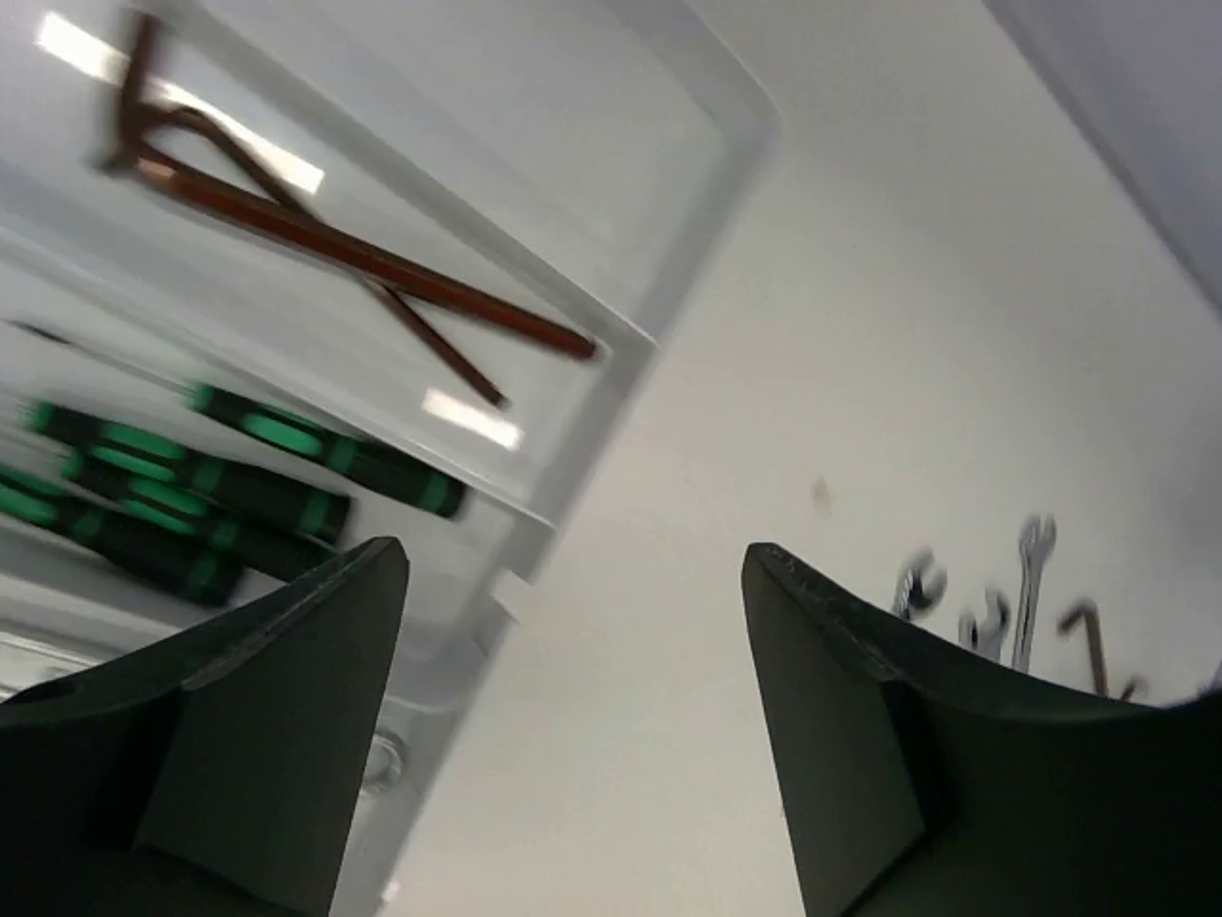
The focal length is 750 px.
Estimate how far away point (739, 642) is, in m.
0.390
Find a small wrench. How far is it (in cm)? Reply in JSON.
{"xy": [1037, 539], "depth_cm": 50.6}
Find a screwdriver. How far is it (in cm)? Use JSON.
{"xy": [163, 558], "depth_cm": 23.2}
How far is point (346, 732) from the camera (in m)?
0.116
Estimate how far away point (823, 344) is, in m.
0.367
